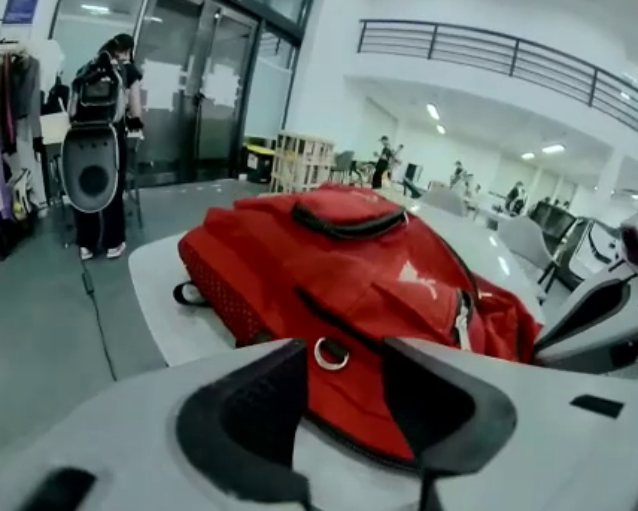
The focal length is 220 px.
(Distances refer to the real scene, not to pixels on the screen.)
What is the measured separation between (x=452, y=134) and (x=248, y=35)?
4.450 m

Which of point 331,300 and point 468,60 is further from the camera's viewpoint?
point 468,60

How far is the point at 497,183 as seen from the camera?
12.904ft

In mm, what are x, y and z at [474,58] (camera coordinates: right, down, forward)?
(2555, -3274, 2399)

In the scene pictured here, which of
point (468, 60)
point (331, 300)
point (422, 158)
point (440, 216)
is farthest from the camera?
point (422, 158)

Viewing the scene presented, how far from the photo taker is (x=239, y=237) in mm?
216

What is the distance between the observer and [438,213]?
34.97 inches

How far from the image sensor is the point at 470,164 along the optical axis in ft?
13.429

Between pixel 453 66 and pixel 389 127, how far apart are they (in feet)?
7.253

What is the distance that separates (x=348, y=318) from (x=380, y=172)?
15.985ft

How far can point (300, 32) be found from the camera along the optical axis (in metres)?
2.661

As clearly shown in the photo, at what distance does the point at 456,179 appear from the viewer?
4273mm

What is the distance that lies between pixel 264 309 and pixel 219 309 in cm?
4.7

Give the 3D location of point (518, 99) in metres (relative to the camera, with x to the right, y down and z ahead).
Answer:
(3.150, -2.459, 2.268)

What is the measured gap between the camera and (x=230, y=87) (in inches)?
98.47

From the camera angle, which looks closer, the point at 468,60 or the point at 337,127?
the point at 468,60

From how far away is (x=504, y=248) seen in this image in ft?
2.199
